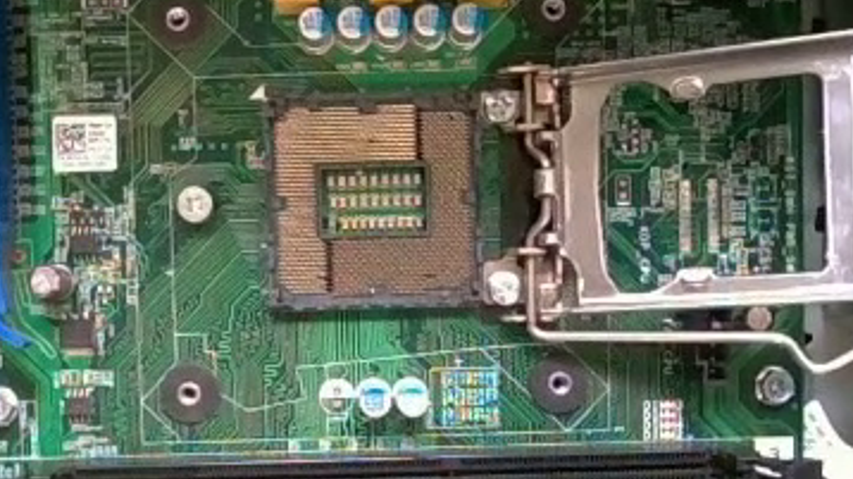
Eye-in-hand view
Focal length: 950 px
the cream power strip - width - Can't see any cream power strip.
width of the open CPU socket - 4.0 centimeters.
